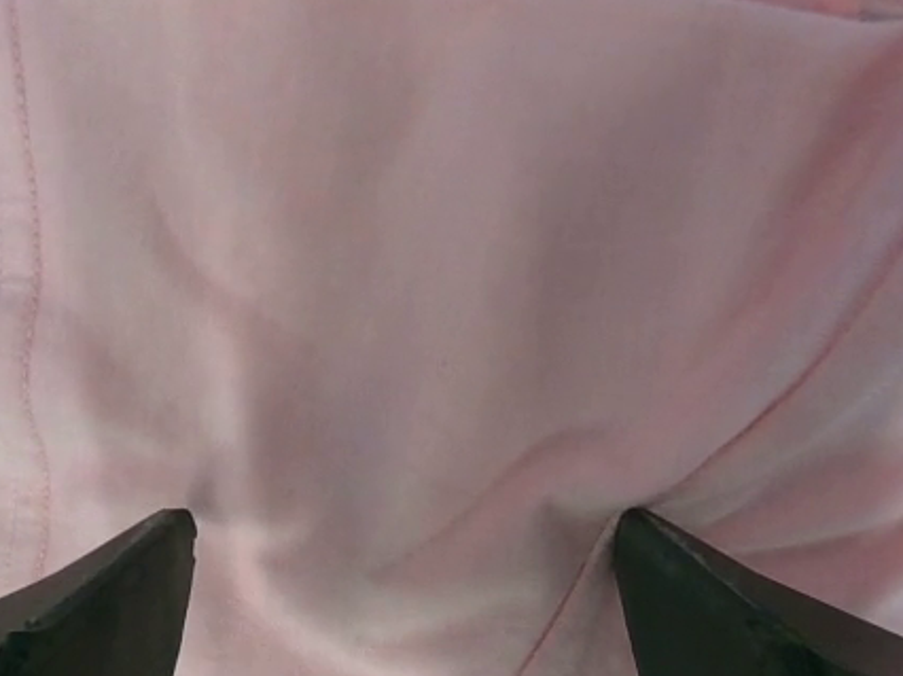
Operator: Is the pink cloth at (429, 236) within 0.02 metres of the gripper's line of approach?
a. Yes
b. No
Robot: b
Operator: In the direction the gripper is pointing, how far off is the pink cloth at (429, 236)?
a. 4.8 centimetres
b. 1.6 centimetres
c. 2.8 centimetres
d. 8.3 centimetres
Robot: c
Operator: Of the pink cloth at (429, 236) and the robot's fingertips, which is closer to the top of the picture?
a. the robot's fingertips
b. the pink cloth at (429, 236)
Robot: b
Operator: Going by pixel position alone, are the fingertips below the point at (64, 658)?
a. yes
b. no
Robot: b
